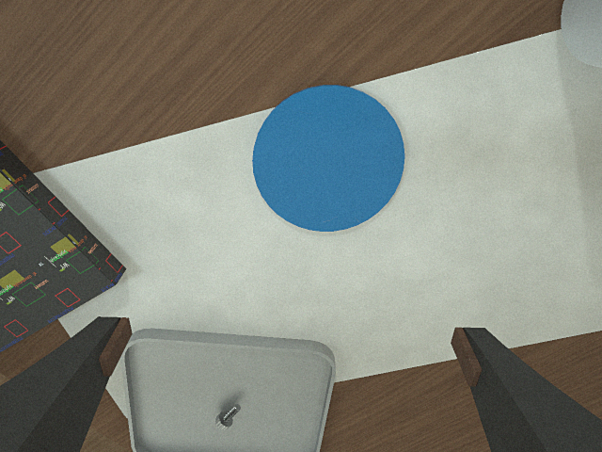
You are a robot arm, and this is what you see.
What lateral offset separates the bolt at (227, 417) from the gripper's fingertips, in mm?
61 mm to the left.

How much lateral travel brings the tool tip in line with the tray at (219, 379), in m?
About 0.07 m to the left, I think.

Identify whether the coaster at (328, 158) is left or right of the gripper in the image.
right

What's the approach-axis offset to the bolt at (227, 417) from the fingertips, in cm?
Estimated 14 cm.

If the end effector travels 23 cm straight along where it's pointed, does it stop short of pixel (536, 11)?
nope

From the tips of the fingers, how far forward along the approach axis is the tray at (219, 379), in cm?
Approx. 15 cm.

